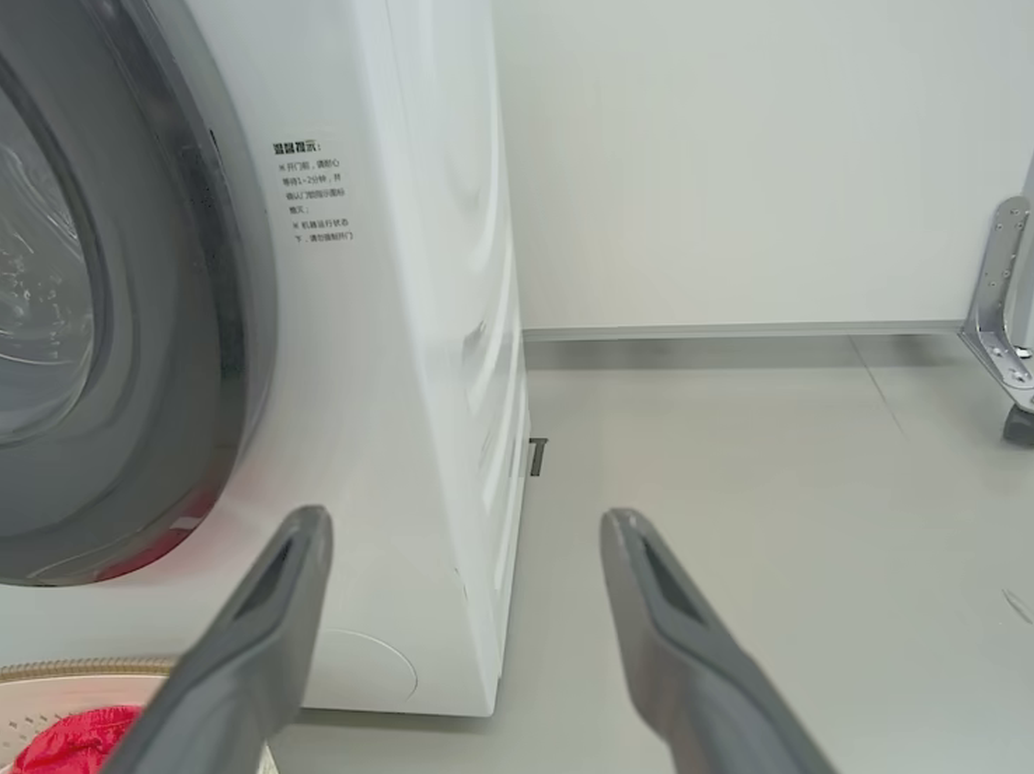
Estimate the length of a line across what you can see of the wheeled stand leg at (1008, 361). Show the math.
True span ≈ 24.4 cm
Endpoints: (990, 234), (1021, 446)
Span in pixels = √((1021 − 990)² + (446 − 234)²) = 214 px
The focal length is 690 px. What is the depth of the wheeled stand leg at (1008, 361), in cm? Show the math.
Distance from the camera = focal length × true span ÷ span in pixels = 690 × 24.4 ÷ 214 = 78.7 cm
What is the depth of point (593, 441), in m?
0.863
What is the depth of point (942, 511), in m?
0.686
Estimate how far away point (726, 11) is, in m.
0.681
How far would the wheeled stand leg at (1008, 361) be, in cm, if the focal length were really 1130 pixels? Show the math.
Distance from the camera = focal length × true span ÷ span in pixels = 1130 × 24.4 ÷ 214 = 128.8 cm
